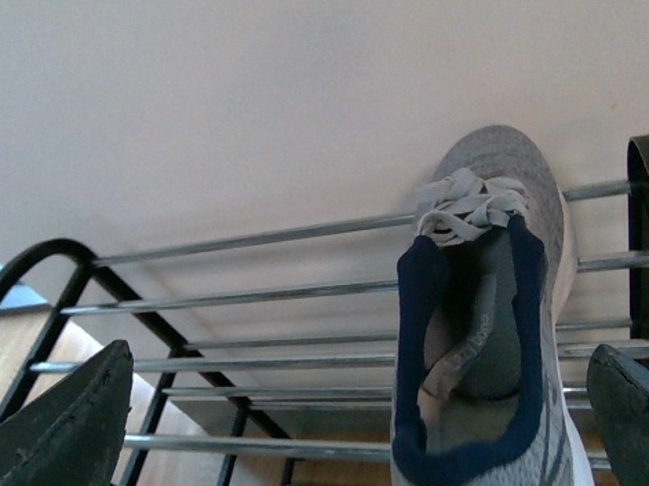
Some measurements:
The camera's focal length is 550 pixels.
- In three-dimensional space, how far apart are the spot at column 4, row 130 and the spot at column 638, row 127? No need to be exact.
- Roughly 49 centimetres in a straight line.
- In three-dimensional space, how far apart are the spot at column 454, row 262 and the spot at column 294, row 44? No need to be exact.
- Roughly 19 centimetres in a straight line.
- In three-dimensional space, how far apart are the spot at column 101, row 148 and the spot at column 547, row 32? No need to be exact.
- Roughly 35 centimetres in a straight line.
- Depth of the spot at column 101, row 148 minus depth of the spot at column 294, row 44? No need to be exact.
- I'd say 10 centimetres.
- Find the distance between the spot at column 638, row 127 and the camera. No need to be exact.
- Around 37 centimetres.
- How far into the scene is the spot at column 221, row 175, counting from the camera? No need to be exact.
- About 46 centimetres from the camera.
